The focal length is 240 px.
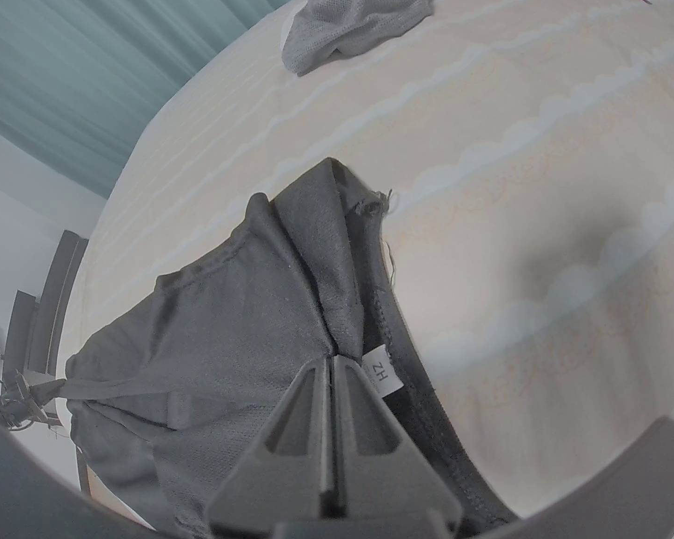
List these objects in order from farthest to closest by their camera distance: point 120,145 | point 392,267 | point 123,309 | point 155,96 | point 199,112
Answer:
point 120,145 → point 155,96 → point 199,112 → point 123,309 → point 392,267

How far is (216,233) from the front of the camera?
19.2 centimetres

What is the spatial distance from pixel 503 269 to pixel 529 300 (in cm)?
1.7

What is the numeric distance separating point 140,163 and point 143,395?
2.240 feet

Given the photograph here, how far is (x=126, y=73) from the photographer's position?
2.767 ft

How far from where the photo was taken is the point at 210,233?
19.9 centimetres

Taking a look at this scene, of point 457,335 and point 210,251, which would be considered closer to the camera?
point 457,335

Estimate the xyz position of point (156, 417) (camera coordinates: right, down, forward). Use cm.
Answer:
(-14.0, 12.2, 14.8)

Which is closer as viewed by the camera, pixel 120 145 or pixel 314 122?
pixel 314 122

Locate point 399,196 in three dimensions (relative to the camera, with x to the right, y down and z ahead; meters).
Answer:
(0.034, -0.038, 0.123)

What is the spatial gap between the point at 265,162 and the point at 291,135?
33 millimetres

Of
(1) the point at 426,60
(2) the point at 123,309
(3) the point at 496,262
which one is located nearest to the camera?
(3) the point at 496,262

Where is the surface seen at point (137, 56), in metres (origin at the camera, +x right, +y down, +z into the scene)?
(-1.157, -1.193, 0.785)

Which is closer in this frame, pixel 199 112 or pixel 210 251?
pixel 210 251

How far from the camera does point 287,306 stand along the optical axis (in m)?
0.113

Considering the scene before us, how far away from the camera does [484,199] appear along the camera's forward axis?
101mm

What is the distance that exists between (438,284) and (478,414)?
0.055 m

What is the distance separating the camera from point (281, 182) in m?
0.172

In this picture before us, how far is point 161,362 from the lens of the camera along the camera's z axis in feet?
0.499

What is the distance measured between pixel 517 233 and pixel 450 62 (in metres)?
0.143

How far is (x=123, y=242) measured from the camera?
343 millimetres

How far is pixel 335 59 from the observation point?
20.2 cm

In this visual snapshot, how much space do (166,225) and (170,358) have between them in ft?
0.611
